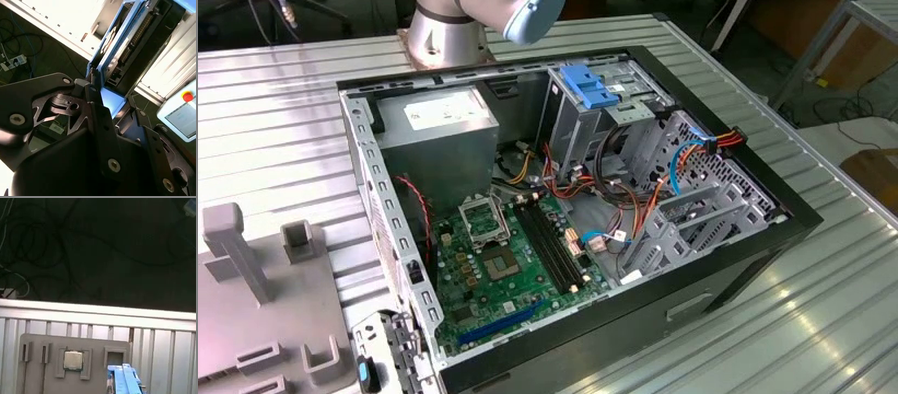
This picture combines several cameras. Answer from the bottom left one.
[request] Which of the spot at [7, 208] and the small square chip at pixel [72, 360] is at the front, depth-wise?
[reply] The small square chip at pixel [72, 360].
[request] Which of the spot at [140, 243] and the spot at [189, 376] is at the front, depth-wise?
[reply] The spot at [189, 376].
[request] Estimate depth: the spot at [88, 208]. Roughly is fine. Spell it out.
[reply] One hundred forty-one centimetres.
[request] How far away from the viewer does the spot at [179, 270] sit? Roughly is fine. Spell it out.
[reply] One hundred thirty-seven centimetres.
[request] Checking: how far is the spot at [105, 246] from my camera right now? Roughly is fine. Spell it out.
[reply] One hundred thirty-nine centimetres.
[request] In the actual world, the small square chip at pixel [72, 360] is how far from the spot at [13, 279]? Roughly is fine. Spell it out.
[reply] Ninety-eight centimetres.
